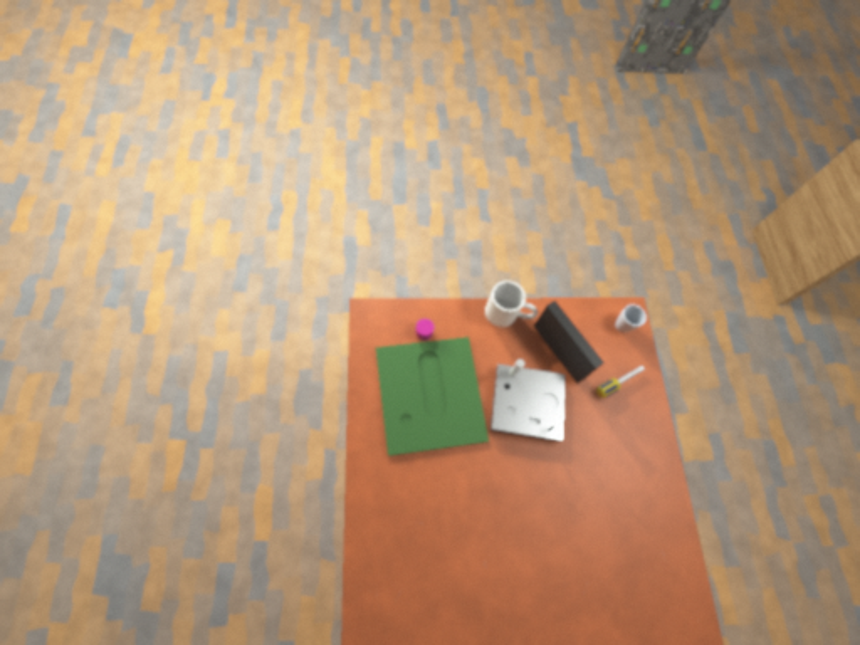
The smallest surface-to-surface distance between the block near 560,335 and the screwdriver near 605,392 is 1.0 inches.
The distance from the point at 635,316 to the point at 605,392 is 7.3 inches.
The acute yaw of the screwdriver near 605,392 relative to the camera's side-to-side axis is 30 deg.
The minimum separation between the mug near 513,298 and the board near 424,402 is 2.4 inches.
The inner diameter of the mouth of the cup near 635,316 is 1.7 inches.
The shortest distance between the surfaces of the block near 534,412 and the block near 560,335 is 0.8 inches.
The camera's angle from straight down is 24 deg.
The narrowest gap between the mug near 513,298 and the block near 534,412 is 3.6 inches.
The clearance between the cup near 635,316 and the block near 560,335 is 4.9 inches.
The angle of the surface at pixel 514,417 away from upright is 86 deg.
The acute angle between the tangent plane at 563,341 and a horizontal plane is 89 deg.
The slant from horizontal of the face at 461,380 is 0 deg.
